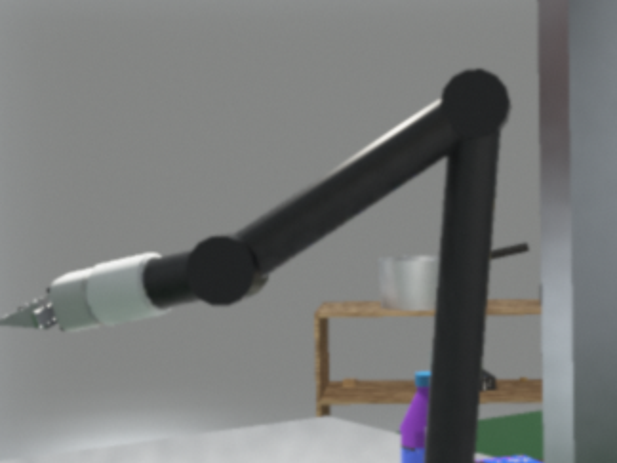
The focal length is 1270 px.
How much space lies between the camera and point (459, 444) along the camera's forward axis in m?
1.043

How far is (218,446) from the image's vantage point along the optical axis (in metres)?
2.014

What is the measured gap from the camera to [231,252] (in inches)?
38.72

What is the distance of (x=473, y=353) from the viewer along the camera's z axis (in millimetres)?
1041

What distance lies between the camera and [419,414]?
1.406 m

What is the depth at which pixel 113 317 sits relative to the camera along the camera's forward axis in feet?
3.454

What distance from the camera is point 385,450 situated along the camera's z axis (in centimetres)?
195.7

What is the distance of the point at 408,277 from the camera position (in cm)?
294.3

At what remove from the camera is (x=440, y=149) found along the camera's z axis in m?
1.027
